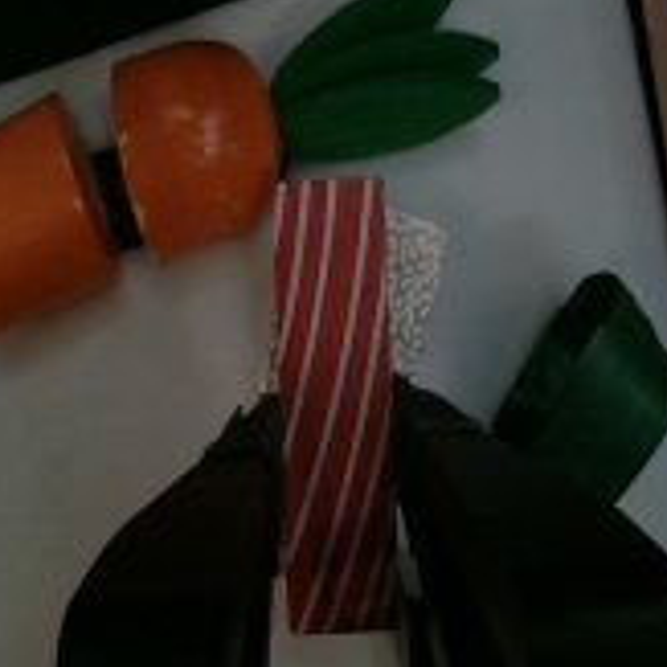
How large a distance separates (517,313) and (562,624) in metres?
0.11

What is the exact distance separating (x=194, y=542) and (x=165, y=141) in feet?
0.28

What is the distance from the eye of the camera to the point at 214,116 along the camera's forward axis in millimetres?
149

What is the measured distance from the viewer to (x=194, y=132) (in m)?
0.15

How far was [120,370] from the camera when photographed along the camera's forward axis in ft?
0.57

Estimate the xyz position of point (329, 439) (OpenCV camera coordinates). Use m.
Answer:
(-0.001, 0.017, 0.140)

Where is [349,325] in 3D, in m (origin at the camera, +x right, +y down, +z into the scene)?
(0.003, -0.001, 0.141)

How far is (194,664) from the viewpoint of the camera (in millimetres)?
70

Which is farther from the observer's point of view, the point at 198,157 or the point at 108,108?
the point at 108,108

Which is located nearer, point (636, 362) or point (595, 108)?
point (636, 362)

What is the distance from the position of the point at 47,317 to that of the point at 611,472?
144mm

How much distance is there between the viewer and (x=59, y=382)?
0.17 m

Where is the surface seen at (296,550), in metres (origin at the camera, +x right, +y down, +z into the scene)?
(-0.008, 0.035, 0.139)

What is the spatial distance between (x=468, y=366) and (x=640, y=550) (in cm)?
9.4

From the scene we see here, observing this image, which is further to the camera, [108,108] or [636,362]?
[108,108]

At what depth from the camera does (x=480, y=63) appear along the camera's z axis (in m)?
0.16

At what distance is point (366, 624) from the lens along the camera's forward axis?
5.40 inches

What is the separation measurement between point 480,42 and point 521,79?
0.02m

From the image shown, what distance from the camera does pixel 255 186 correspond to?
0.16 m

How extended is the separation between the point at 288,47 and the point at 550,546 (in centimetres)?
13.0

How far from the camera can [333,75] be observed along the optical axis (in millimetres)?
157
